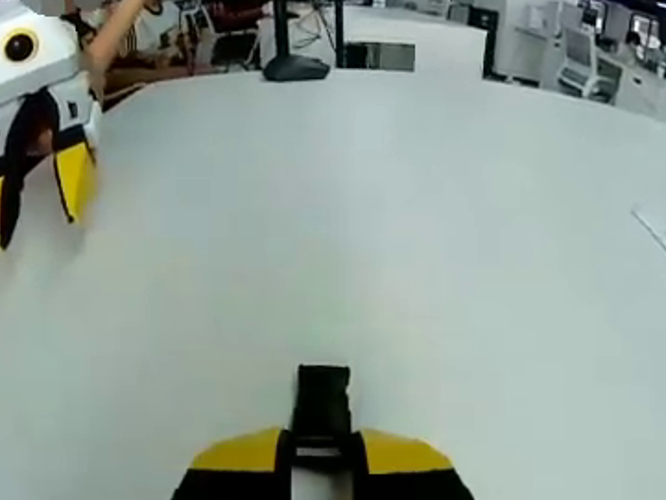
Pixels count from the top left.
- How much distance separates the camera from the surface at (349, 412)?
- In camera coordinates, the surface at (349, 412) has a depth of 13.0 cm.
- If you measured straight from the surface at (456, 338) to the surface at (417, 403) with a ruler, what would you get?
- The Euclidean distance from the surface at (456, 338) to the surface at (417, 403) measures 3.8 cm.
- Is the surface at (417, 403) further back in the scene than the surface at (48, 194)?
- Nope.
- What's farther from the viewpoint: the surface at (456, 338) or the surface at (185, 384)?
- Between the surface at (456, 338) and the surface at (185, 384), the more distant from the lens is the surface at (456, 338).
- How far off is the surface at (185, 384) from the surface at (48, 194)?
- The surface at (48, 194) and the surface at (185, 384) are 25.4 cm apart.
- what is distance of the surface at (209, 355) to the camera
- The camera is separated from the surface at (209, 355) by 15.2 cm.
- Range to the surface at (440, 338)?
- From the lens, the surface at (440, 338) is about 16.1 cm away.
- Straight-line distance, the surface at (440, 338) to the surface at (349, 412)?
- The straight-line distance between the surface at (440, 338) and the surface at (349, 412) is 5.5 cm.
